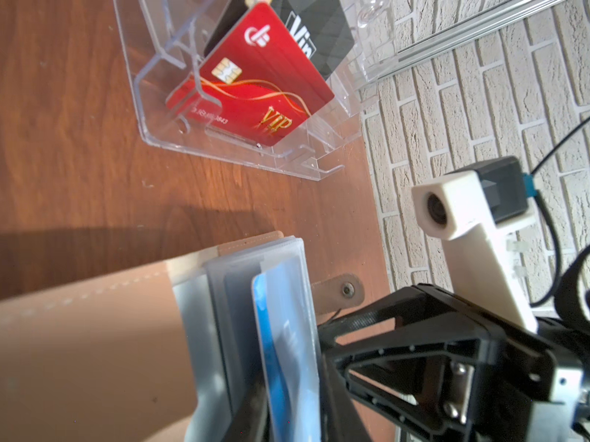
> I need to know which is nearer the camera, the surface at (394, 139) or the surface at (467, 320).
That's the surface at (467, 320).
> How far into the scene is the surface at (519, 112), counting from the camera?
0.564 m from the camera.
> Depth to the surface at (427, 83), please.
0.646 m or so.
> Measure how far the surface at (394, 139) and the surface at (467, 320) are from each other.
Around 0.633 m, point to point.
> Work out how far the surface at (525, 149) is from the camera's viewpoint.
Somewhere near 0.557 m.
